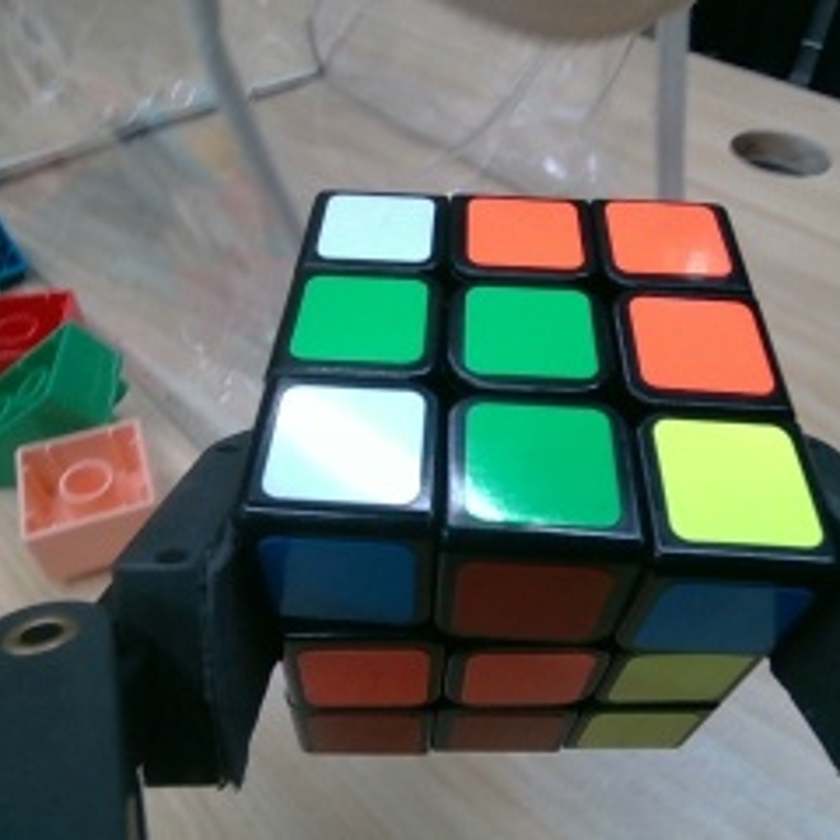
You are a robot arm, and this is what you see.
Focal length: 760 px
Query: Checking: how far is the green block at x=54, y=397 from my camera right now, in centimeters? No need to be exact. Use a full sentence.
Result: The range from the camera to the green block at x=54, y=397 is 20 centimeters.
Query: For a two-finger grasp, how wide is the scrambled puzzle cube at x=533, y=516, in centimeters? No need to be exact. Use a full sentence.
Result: The estimated width of the scrambled puzzle cube at x=533, y=516 is 5 centimeters.
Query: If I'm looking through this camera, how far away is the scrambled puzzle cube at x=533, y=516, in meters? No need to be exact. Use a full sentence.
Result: Seen from the camera, the scrambled puzzle cube at x=533, y=516 lies at a depth of 0.07 meters.
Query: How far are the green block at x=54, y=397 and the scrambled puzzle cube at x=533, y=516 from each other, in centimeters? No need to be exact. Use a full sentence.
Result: From the green block at x=54, y=397 to the scrambled puzzle cube at x=533, y=516 it is 17 centimeters.
